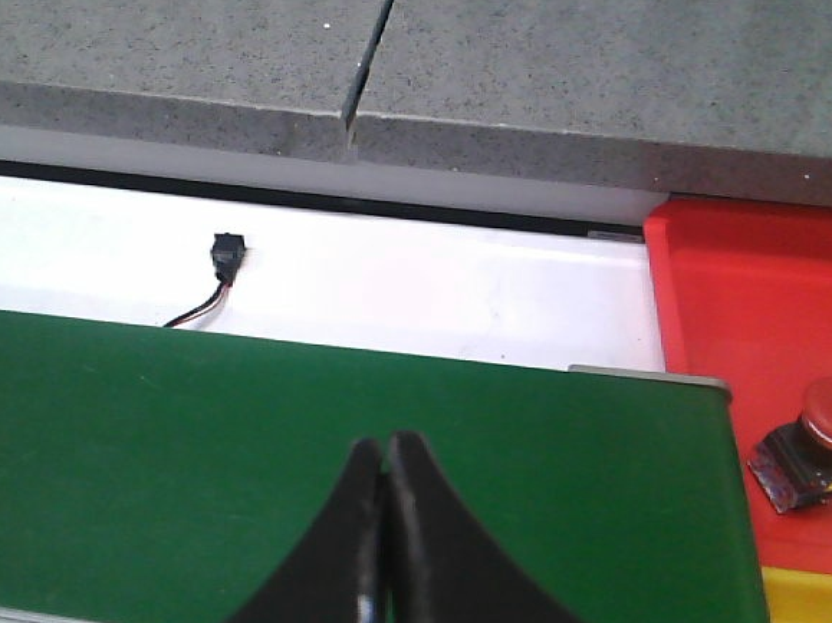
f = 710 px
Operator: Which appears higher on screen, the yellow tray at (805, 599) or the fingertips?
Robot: The fingertips are higher in the picture.
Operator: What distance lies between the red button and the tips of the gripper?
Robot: The red button is located 0.306 meters from the end effector's fingertips.
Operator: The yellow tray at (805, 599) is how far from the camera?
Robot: Relative to the camera, the yellow tray sits at a depth of 0.333 meters.
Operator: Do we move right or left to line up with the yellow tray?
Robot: Relative to the end effector, the yellow tray falls on the right.
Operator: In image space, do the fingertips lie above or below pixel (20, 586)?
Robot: In the picture, the fingertips are above pixel (20, 586).
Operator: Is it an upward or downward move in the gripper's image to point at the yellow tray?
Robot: Seen from the hand camera, aiming at the yellow tray calls for a shift down.
